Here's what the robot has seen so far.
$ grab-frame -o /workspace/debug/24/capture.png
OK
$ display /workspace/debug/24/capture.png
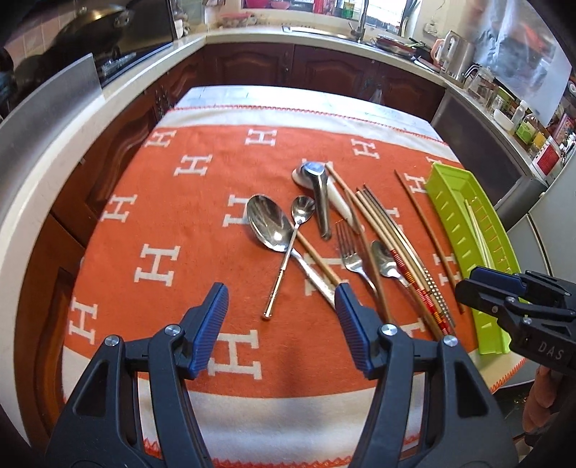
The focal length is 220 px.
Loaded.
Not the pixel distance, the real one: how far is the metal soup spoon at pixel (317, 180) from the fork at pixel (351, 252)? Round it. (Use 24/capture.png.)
Roughly 9 centimetres.
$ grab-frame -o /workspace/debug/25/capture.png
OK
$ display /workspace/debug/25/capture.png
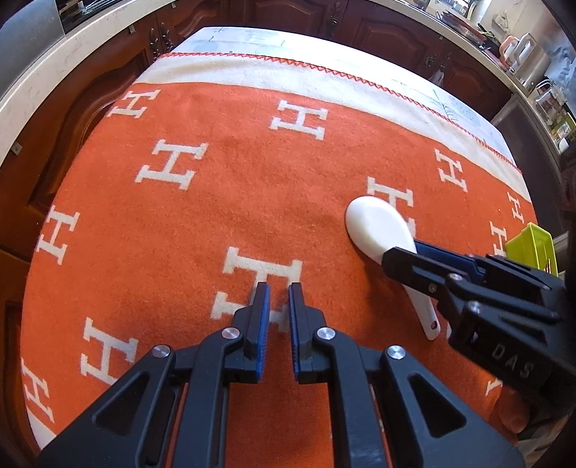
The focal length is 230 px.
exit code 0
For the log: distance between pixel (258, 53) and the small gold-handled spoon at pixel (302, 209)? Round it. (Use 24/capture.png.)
Roughly 78 centimetres.
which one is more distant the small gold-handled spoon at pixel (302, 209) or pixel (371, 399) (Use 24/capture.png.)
The small gold-handled spoon at pixel (302, 209).
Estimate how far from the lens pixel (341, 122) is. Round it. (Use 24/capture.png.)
Roughly 39 centimetres.
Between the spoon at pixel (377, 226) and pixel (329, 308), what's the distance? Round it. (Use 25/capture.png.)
Roughly 6 centimetres.
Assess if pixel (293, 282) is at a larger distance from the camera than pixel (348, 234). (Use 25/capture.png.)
No.
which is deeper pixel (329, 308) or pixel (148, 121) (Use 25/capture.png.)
Pixel (148, 121).
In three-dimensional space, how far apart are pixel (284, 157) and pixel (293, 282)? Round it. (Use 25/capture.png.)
Roughly 9 centimetres.
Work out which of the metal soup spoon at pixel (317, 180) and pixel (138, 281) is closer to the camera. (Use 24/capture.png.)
Pixel (138, 281).
